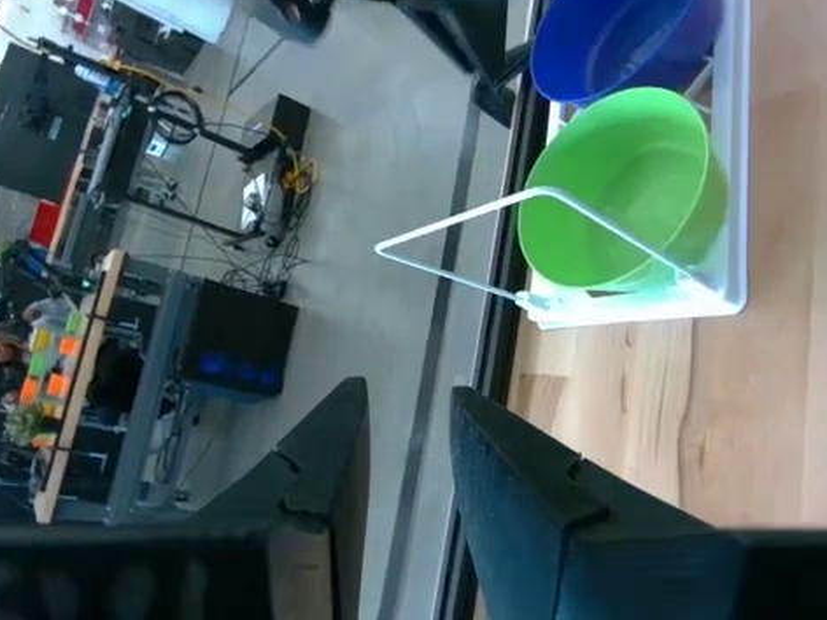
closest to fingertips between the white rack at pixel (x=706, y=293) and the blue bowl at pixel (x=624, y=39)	white rack
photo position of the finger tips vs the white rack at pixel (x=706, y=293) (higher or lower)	lower
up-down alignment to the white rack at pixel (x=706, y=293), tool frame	down 3.5 cm
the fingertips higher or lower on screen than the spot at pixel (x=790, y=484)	higher
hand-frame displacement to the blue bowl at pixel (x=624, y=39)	right 17.3 cm / up 9.9 cm / forward 33.5 cm
